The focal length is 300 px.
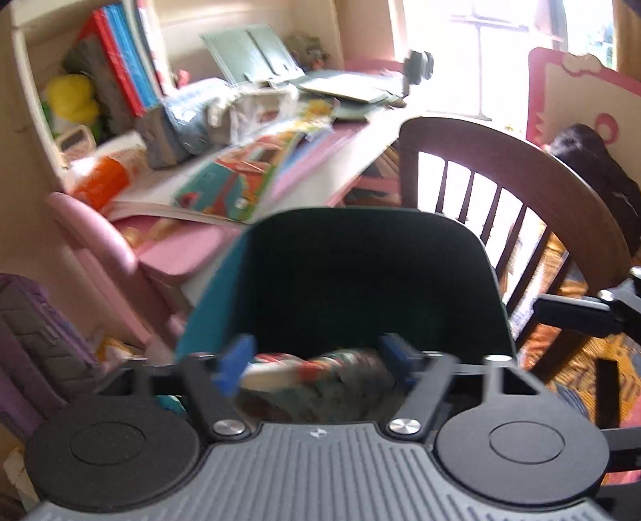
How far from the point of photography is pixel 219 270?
0.790ft

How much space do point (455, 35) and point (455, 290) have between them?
276.0 cm

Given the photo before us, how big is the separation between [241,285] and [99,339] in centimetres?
69.1

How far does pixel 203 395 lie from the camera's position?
0.233 ft

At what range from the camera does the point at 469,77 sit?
80.38 inches

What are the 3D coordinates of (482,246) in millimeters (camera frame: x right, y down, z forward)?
(139, -16, 225)

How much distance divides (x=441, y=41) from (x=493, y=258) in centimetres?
257.2

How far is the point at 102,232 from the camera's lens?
9.95 inches

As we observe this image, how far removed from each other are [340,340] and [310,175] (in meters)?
0.230

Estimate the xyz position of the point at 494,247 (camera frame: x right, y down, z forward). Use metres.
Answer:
(0.281, -0.029, 0.417)

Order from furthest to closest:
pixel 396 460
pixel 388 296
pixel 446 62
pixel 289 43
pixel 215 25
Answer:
pixel 446 62
pixel 289 43
pixel 215 25
pixel 388 296
pixel 396 460

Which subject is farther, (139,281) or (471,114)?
(471,114)

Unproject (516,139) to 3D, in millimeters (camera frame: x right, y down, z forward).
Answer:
(264, -167, 307)

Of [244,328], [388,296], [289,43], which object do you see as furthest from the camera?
[289,43]

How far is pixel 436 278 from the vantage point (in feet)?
0.966

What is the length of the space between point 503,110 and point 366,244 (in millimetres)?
2714

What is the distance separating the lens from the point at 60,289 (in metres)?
0.551

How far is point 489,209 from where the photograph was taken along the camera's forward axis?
1.319 feet

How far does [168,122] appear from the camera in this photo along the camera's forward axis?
1.172ft

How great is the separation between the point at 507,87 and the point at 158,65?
271.3 cm

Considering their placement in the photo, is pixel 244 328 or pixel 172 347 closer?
pixel 244 328

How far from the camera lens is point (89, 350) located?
50.8 centimetres

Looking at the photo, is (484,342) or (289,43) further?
(289,43)
